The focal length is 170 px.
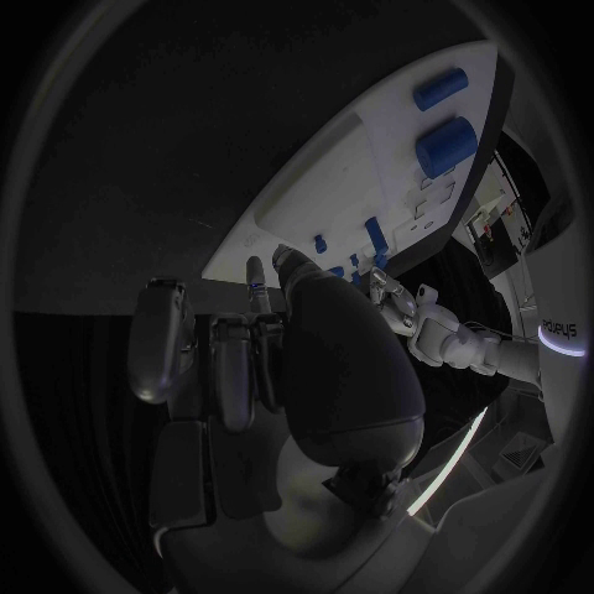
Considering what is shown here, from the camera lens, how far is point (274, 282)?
29.1 cm

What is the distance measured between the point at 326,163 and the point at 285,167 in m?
0.033

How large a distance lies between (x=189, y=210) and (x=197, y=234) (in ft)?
0.091

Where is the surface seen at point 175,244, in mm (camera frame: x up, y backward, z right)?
(45, -145, -125)

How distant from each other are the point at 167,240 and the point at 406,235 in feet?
1.273

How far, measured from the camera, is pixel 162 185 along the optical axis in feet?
0.302

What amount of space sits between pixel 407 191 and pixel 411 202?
0.013 metres

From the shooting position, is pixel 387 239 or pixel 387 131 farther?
pixel 387 239

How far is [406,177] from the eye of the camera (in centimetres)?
15.0

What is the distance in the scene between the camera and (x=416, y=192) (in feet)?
0.539

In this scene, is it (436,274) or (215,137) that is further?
(436,274)

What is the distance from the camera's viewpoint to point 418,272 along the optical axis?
3.396 feet

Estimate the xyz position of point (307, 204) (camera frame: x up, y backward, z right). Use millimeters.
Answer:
(65, -136, 13)

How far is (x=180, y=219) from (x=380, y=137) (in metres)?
0.188

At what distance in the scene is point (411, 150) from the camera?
0.116 m

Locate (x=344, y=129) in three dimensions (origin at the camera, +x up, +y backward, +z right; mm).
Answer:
(93, -88, 36)

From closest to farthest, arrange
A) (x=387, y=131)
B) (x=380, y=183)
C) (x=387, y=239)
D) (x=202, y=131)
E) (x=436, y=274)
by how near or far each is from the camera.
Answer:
(x=202, y=131)
(x=387, y=131)
(x=380, y=183)
(x=387, y=239)
(x=436, y=274)

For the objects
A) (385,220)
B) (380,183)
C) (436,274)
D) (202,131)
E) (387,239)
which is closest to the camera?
(202,131)

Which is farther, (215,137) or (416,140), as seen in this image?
(416,140)

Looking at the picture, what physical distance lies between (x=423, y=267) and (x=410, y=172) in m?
1.255

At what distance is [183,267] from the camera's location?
0.180 metres

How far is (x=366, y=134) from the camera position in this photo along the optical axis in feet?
0.282

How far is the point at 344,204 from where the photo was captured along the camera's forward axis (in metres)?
0.150
